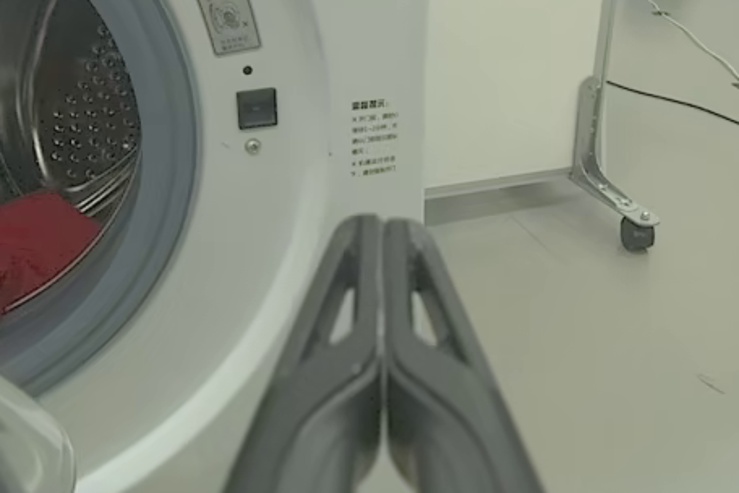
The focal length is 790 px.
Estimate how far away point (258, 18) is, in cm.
40.2
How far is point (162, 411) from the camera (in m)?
0.47
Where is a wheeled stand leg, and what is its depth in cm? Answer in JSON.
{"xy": [636, 219], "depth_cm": 121.7}
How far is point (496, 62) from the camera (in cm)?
118.4
